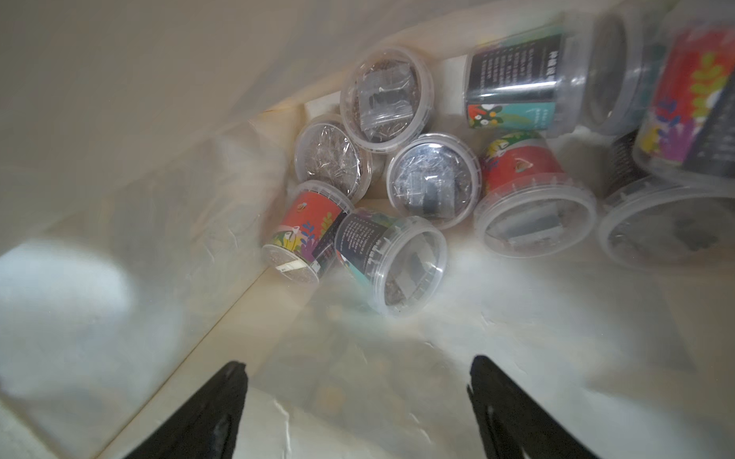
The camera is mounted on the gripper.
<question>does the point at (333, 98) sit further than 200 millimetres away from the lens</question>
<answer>Yep</answer>
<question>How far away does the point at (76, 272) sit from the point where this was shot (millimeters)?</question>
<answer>124 millimetres</answer>
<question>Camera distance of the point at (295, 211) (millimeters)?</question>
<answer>224 millimetres</answer>
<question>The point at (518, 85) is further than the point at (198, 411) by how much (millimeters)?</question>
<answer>111 millimetres</answer>
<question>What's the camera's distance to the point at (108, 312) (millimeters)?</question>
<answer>138 millimetres</answer>
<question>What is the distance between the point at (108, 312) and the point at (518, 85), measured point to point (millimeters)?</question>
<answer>277 millimetres</answer>
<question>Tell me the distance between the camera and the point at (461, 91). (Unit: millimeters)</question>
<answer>204 millimetres</answer>
